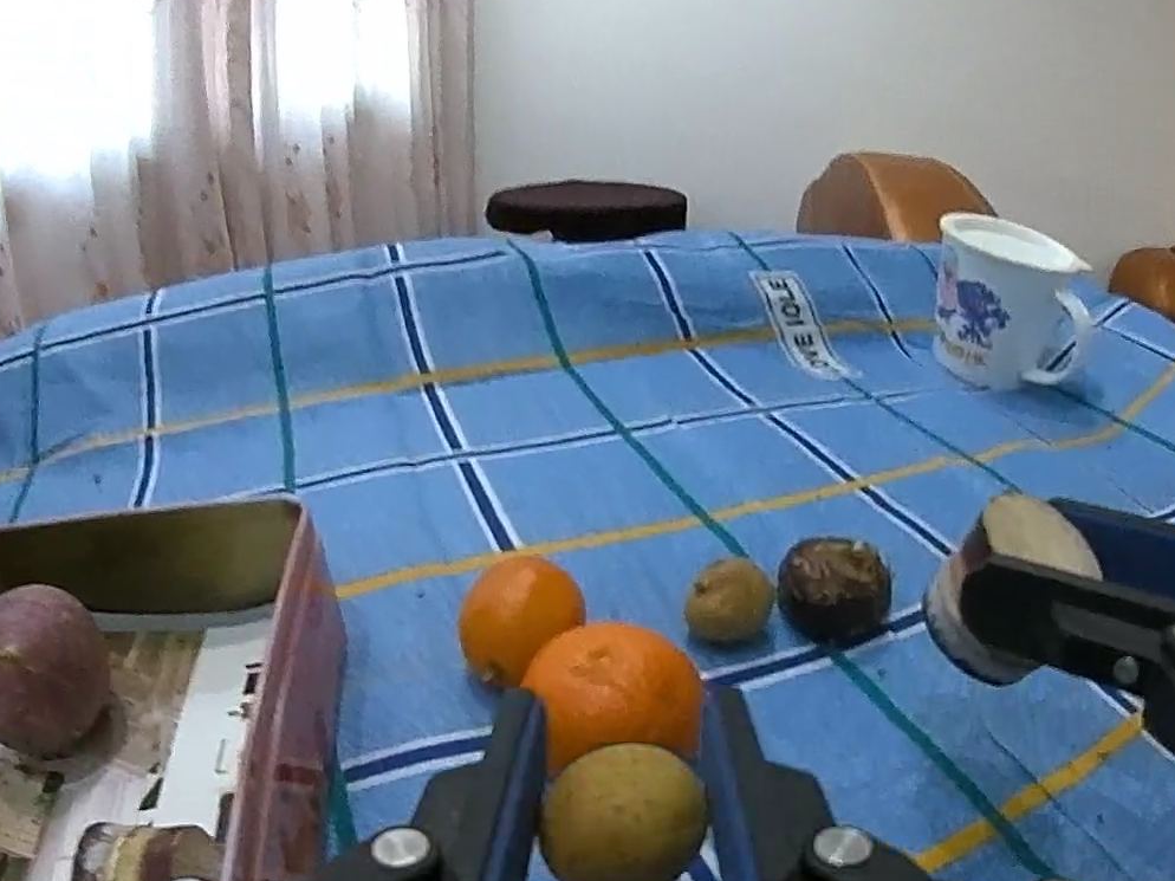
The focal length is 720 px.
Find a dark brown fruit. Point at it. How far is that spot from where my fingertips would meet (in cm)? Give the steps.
Where the fingertips would meet: pixel (621, 716), depth ≈ 13.1 cm
Dark brown fruit: pixel (836, 581), depth ≈ 22.4 cm
Forward = object depth − fingertip depth = 22.4 − 13.1 = 9.3 cm
Right of the fingertips ≈ 6.9 cm
Down from the fingertips ≈ -1.8 cm
Distance = √(forward² + right² + down²) = √(9.3² + 6.9² + (-1.8)²) = 11.7 cm
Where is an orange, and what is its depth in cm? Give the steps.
Location: (521, 603)
Opposite edges: (466, 661), (562, 568)
Span in the image = √((562 − 466)² + (661 − 568)²) = 134 px
Real span ≈ 3.8 cm
Distance from the camera = focal length × real span ÷ span in the image = 720 × 3.8 ÷ 134 = 20.4 cm
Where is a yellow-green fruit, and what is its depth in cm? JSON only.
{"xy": [627, 816], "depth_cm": 10.0}
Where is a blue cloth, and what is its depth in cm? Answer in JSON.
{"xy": [614, 410], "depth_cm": 35.9}
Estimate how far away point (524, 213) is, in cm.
193.1
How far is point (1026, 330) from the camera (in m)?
0.394
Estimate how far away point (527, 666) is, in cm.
19.5
